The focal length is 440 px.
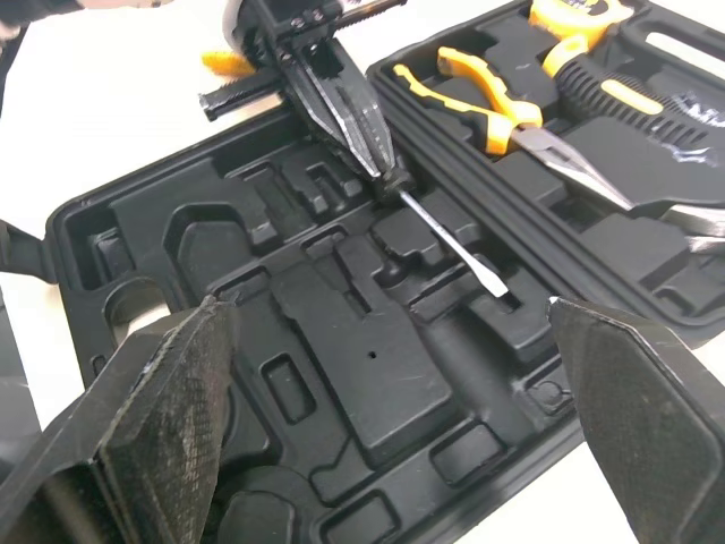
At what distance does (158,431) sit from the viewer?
60 millimetres

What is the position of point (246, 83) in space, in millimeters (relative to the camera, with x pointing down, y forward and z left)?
(-102, 237, 62)

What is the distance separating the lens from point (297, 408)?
168 mm

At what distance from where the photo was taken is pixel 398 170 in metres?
0.222

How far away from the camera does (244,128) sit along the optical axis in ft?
0.810

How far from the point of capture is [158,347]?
0.069 meters

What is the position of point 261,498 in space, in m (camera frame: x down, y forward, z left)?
(0.074, 0.145, 0.033)

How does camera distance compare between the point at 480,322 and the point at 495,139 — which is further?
the point at 495,139

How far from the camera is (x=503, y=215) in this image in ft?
0.639

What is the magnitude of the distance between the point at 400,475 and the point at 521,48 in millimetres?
253

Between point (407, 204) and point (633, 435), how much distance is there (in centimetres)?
15.6

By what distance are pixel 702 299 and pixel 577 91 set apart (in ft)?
0.440

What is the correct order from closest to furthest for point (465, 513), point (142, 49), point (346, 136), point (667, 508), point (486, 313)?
point (667, 508), point (465, 513), point (486, 313), point (346, 136), point (142, 49)

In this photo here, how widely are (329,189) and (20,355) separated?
16.1 centimetres

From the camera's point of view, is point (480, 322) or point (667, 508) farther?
point (480, 322)

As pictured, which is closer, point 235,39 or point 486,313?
point 486,313

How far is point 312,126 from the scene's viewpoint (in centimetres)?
23.2

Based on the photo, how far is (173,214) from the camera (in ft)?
0.728

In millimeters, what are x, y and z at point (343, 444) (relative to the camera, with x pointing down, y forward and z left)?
(60, 156, 7)

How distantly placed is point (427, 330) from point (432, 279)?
2.5 cm

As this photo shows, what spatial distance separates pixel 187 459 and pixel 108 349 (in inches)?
5.08

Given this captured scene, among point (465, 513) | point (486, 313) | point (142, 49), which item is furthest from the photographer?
point (142, 49)

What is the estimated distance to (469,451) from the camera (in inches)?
5.93
